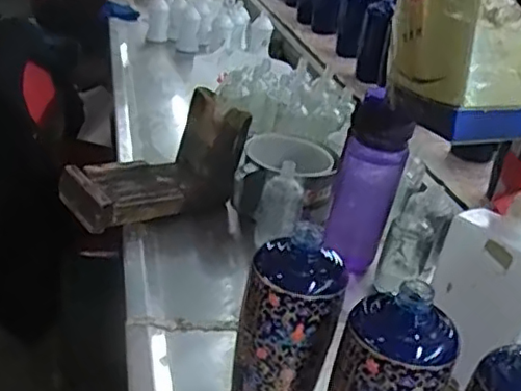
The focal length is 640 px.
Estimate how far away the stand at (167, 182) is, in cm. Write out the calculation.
Edge pixels: (76, 219), (250, 115)
Real span ≈ 28.5 cm
Span in pixels = √((250 − 76)² + (219 − 115)²) = 203 px
Distance = focal length × real span ÷ span in pixels = 640 × 28.5 ÷ 203 = 89.9 cm
